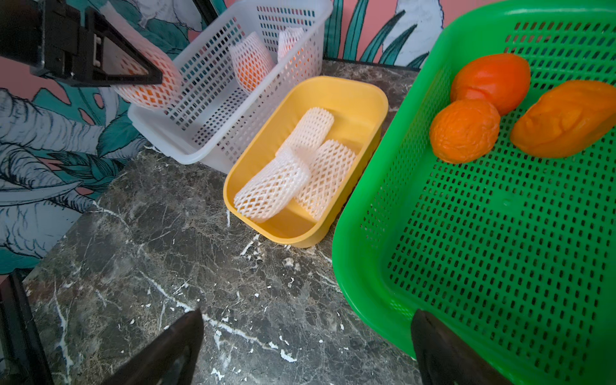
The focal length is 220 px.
Q: nearer the camera? pixel (543, 187) or pixel (188, 372)
Answer in a sentence.
A: That's pixel (188, 372).
Q: What's the camera-distance offset of pixel (131, 138) beyond pixel (520, 307)? Tell me briefly.
A: 347 millimeters more distance.
Q: Taking depth into account, what's the distance between the netted orange seen at (149, 93) and pixel (289, 157)? Answer in a sentence.
A: That's roughly 196 millimeters.
Q: Say which is more distant from the camera: pixel (405, 108) or pixel (289, 157). Tell me briefly.
A: Pixel (289, 157), I'd say.
Q: The netted orange seen at (149, 93) is how far from the camera? Tell me briefly.
A: 277 millimeters from the camera.
Q: the depth at pixel (309, 113)? Tell me briefly.
A: Estimated at 349 millimeters.
